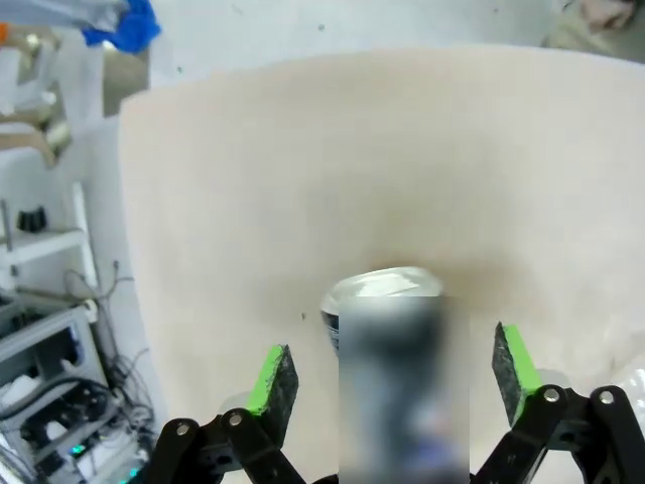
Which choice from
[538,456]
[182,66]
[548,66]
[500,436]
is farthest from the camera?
[182,66]

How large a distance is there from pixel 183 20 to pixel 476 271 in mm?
1329

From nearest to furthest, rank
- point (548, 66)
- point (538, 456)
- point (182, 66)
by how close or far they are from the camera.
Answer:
point (538, 456) → point (548, 66) → point (182, 66)

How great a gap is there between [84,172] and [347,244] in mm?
1563

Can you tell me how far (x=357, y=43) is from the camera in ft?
3.017

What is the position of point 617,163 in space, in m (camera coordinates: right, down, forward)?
(0.154, -0.044, 0.143)

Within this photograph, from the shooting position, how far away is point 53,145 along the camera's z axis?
1359 mm

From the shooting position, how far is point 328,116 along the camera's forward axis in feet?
0.601

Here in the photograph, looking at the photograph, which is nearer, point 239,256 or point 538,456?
point 538,456

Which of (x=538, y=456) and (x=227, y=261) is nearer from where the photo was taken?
(x=538, y=456)

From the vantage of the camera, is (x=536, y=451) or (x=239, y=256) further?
(x=239, y=256)

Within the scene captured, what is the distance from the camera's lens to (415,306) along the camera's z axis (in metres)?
0.121

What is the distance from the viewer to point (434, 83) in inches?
6.45

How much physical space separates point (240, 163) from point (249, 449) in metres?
0.159

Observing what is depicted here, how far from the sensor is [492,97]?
0.157m

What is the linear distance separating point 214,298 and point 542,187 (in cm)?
20.4

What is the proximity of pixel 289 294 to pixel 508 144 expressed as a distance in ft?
0.478

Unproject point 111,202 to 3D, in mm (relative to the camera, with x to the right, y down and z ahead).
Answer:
(-849, -182, 1295)

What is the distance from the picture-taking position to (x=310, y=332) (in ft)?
0.699

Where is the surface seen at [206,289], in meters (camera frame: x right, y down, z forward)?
(-0.076, 0.028, 0.228)

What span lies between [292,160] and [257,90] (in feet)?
0.152

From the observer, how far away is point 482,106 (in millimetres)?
160

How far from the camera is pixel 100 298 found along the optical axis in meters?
1.423
